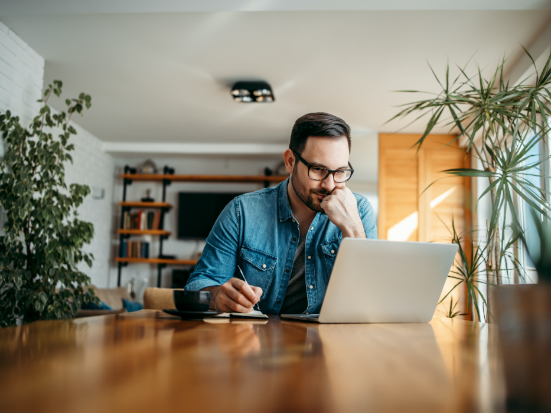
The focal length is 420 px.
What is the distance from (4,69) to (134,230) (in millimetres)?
3296

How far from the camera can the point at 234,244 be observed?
1.48 m

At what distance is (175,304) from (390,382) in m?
0.66

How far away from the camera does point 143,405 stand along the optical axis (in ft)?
0.92

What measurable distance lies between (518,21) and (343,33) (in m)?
1.16

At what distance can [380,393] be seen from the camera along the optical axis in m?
0.32

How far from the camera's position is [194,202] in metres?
6.20

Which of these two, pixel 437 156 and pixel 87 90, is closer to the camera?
pixel 87 90

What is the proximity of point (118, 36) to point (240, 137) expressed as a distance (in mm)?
2564

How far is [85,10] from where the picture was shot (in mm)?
2588

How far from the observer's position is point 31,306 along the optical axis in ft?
9.57

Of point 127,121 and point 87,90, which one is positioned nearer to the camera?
point 87,90

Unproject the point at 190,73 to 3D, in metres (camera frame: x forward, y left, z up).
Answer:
(3.69, 0.74, 1.17)

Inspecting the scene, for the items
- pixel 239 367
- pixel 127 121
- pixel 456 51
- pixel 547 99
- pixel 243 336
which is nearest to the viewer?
pixel 239 367

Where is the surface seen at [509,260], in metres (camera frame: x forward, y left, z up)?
(2.87, -1.59, -0.37)

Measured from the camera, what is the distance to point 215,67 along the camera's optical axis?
3572 millimetres

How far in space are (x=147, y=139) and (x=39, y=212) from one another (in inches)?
118

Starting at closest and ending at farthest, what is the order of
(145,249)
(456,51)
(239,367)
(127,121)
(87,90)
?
(239,367), (456,51), (87,90), (127,121), (145,249)

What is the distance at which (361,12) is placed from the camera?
108 inches

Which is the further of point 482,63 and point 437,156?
point 437,156

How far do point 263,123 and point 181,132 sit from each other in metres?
1.16

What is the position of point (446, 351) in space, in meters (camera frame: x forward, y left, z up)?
(0.54, -0.22, -0.19)

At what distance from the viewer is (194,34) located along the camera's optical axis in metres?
3.07
